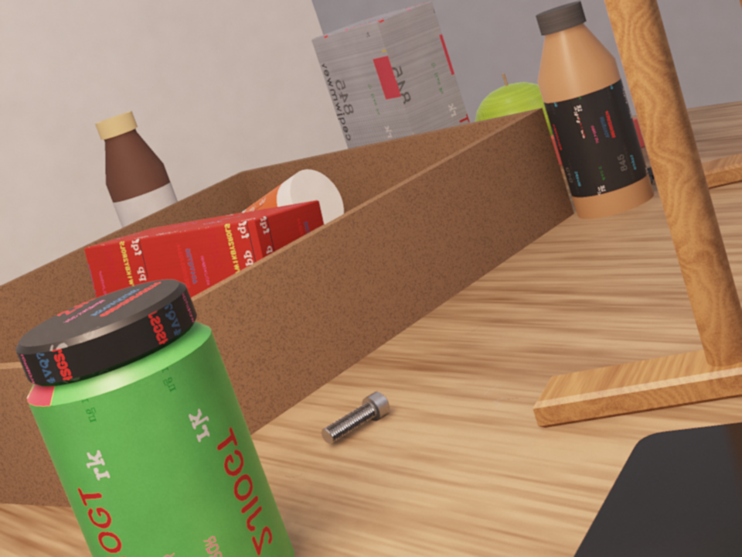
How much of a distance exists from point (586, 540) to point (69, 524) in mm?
293

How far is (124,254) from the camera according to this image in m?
0.77

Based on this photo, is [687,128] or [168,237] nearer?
[687,128]

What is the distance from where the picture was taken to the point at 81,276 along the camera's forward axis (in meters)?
0.94

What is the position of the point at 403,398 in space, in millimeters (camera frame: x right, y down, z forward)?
(16, 58, 639)

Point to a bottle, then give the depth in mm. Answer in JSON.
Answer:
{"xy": [590, 117], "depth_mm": 834}

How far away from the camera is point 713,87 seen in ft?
11.99

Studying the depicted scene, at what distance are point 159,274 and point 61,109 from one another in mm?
615

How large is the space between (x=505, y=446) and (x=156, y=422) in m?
0.16

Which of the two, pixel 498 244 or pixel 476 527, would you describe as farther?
pixel 498 244

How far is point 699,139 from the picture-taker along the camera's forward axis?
3.224 feet

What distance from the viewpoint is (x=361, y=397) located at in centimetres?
66.2

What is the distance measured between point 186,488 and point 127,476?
0.02m

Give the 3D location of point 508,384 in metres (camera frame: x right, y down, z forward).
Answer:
(0.064, 0.049, 0.609)

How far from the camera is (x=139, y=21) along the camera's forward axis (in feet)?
4.48

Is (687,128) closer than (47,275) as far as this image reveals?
Yes

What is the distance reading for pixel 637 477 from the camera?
45.2cm

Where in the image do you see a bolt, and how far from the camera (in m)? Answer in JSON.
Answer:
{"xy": [358, 417], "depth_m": 0.611}

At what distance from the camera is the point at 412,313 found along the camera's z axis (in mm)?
758
